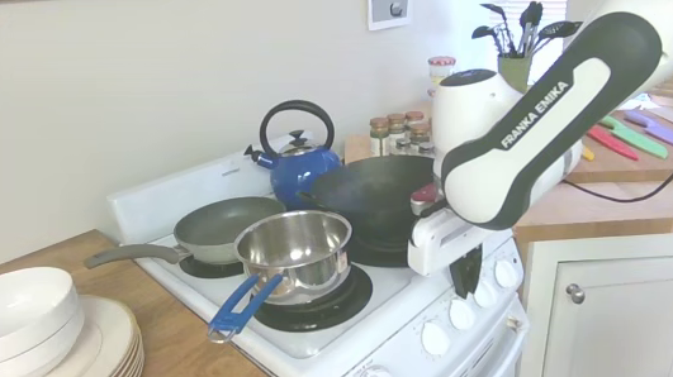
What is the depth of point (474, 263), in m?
0.733
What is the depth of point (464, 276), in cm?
73.0
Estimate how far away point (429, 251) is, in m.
0.645
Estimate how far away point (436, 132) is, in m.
0.623
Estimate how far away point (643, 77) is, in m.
0.385
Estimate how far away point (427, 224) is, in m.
0.643
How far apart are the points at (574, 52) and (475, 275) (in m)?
0.426
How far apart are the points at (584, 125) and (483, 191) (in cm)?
11.4
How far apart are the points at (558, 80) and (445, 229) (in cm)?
28.2
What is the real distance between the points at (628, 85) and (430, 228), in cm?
30.7
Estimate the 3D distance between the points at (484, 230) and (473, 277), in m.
0.084
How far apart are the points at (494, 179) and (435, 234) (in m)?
0.178
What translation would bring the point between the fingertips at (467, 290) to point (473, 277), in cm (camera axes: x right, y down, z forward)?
0.4, -2.4, -2.2
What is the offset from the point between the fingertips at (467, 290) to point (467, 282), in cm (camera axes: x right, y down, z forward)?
-0.7, -1.8, -2.8
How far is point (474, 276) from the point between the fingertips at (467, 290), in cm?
3.4
